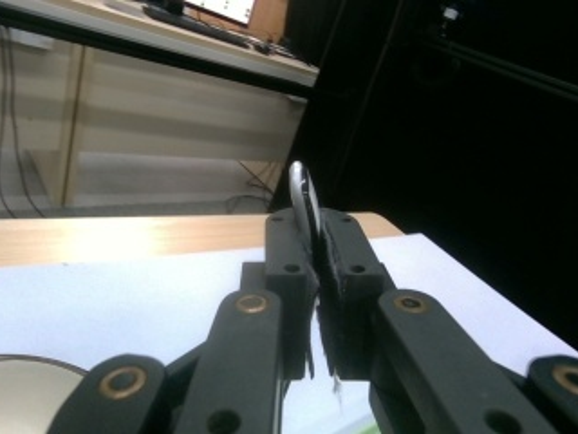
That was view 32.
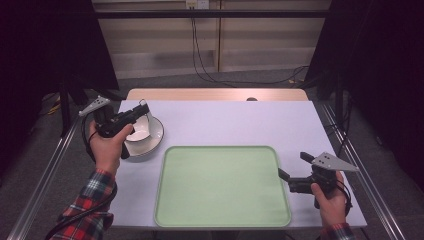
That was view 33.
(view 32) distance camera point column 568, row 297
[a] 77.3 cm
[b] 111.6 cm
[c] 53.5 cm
b
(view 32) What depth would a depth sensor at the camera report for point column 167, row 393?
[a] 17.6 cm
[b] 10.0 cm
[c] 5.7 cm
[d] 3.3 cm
c
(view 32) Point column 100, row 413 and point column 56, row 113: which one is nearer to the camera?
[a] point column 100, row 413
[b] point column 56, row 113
a
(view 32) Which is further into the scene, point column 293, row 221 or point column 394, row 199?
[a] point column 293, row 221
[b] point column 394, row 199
b
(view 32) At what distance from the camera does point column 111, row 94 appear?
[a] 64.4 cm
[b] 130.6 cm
b
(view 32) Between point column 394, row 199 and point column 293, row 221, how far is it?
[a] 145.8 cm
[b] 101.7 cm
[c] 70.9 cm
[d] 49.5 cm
a
